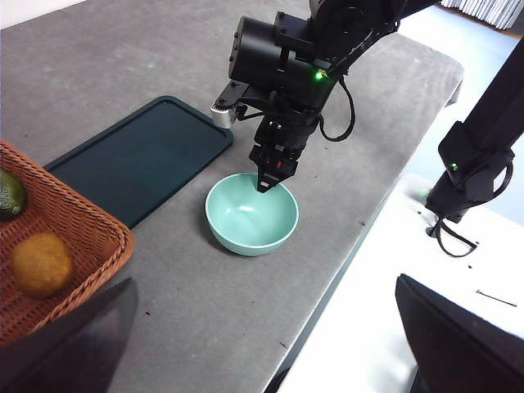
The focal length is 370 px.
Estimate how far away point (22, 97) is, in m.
0.618
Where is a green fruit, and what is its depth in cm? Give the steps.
Location: (9, 195)
Edge pixels: (13, 175), (13, 218)
Apparent size = 218 - 175 = 43 px
Physical size: about 5.1 cm
Depth = focal length * physical size / apparent size = 370 * 5.1 / 43 = 43.9 cm
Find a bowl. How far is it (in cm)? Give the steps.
Location: (253, 214)
Edge pixels: (213, 233), (290, 191)
Apparent size = sqrt((290 - 213)^2 + (233 - 191)^2) = 88 px
Physical size: about 12.1 cm
Depth = focal length * physical size / apparent size = 370 * 12.1 / 88 = 50.9 cm
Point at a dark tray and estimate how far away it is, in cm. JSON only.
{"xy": [135, 155], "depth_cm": 57.0}
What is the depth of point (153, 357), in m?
0.400
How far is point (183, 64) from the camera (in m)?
0.745
